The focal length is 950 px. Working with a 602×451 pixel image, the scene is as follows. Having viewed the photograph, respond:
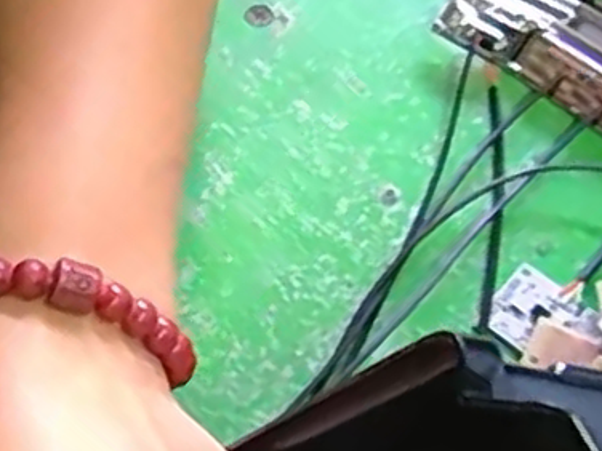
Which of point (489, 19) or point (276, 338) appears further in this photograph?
point (489, 19)

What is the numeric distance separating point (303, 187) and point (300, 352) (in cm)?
5.3

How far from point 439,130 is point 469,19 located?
37 millimetres

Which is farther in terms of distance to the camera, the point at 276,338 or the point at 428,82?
the point at 428,82

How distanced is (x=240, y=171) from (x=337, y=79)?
1.82 inches

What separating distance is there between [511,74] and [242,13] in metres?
0.088

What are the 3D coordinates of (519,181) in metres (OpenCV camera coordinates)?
(0.062, -0.013, 0.290)

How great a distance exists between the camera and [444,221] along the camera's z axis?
286mm

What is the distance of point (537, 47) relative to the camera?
12.18 inches

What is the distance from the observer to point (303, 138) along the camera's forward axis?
0.979ft

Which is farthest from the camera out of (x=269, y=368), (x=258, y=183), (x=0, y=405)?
(x=258, y=183)

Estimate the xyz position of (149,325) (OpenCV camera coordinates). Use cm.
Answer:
(-3.2, 2.1, 20.0)

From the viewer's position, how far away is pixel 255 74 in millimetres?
309

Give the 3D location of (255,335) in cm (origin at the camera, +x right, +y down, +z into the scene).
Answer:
(-1.3, 3.1, 26.5)

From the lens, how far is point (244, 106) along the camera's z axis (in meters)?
0.302

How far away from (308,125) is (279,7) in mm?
47

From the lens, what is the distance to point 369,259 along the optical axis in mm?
280

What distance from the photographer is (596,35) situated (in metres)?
0.309

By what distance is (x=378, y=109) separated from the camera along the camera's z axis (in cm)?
30.5

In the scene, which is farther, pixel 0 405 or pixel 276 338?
pixel 276 338

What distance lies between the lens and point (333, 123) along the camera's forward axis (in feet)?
0.989

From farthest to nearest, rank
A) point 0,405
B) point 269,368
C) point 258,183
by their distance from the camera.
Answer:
1. point 258,183
2. point 269,368
3. point 0,405
